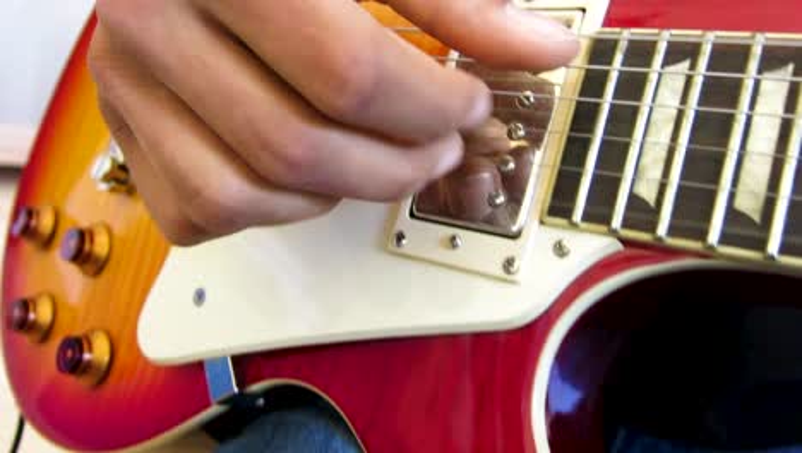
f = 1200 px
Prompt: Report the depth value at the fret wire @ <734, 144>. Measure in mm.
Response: 305 mm.

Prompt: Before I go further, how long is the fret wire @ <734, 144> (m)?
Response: 0.055 m.

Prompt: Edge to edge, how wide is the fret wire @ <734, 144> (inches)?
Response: 0.1 in.

